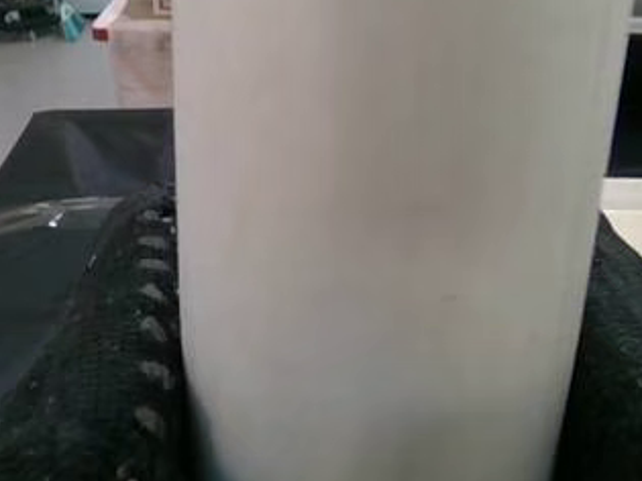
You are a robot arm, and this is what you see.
Prompt: Distance between the surface at (628, 418) and the surface at (457, 176) please
[millimetres] Leave out the unit.
Response: 23

Prompt: How far away does the surface at (3, 245) sit from the point where this was shot? [millimetres] Leave out the unit.
Response: 570

Prompt: Let me know how far beyond the surface at (457, 176) the surface at (155, 208) sits along the viewing direction. [millimetres] Leave out the unit.
Response: 23

Prompt: How far away from the viewer does the surface at (310, 306) sit? [millimetres] Leave out the unit.
Response: 58

Prompt: What depth does the camera see the surface at (125, 361) at? [millimetres] Leave out the unit.
Response: 63

